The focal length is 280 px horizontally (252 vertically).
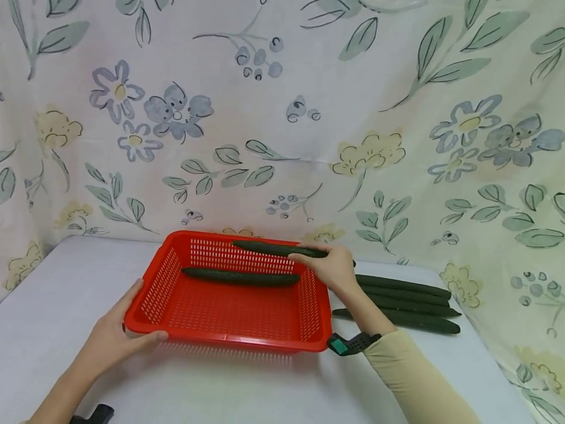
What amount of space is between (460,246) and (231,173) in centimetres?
58.4

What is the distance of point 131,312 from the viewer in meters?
0.434

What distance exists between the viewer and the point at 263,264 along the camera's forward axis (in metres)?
0.667

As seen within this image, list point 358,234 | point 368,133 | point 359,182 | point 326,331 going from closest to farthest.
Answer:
point 326,331 < point 368,133 < point 359,182 < point 358,234

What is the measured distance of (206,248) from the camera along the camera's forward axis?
640 millimetres

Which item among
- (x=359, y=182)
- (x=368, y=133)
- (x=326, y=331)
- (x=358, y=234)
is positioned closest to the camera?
(x=326, y=331)

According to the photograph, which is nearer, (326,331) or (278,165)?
(326,331)

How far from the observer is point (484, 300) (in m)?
0.626

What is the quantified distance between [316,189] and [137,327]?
43.4 cm

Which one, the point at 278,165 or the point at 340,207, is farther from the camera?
the point at 340,207

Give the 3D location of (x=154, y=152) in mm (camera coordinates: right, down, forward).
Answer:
(-246, -128, 512)

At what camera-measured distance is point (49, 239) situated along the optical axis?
631 mm

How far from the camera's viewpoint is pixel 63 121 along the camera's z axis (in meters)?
0.455

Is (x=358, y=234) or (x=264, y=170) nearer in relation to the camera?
(x=264, y=170)

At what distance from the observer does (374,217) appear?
26.00 inches

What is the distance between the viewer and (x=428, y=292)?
68.0 centimetres

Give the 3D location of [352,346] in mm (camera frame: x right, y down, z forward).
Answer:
(103, 221, 418)

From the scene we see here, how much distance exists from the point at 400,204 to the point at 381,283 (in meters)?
0.205

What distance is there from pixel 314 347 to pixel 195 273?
314 mm

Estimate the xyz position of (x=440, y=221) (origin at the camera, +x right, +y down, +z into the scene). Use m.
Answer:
(0.370, 0.025, 0.682)

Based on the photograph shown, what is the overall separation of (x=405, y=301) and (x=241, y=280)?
0.371m

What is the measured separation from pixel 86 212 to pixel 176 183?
0.273 meters

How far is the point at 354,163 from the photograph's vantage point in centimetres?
55.5
